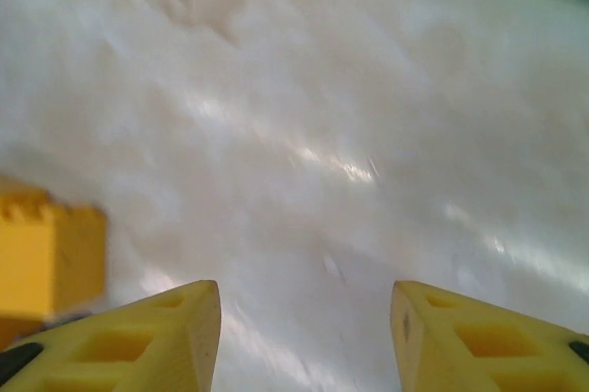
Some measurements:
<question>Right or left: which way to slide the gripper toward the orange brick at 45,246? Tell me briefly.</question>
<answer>left</answer>
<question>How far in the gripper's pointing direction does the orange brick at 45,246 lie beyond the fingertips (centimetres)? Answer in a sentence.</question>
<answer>That'd be 6.2 cm.</answer>
